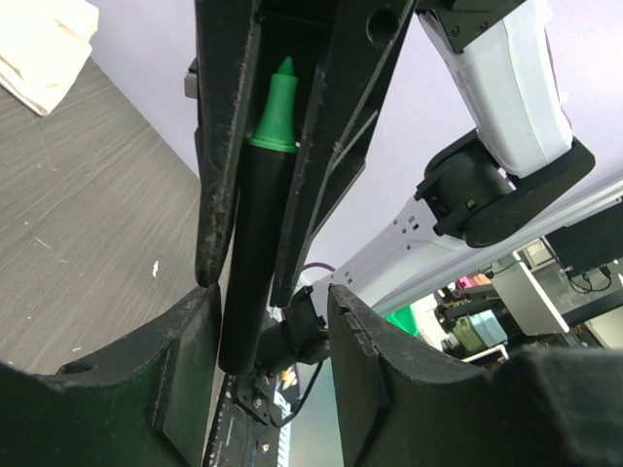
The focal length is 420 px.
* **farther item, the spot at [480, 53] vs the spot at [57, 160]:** the spot at [57, 160]
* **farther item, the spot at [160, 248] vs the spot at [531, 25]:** the spot at [160, 248]
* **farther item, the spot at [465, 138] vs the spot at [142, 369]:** the spot at [465, 138]
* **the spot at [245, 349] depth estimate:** 0.137m
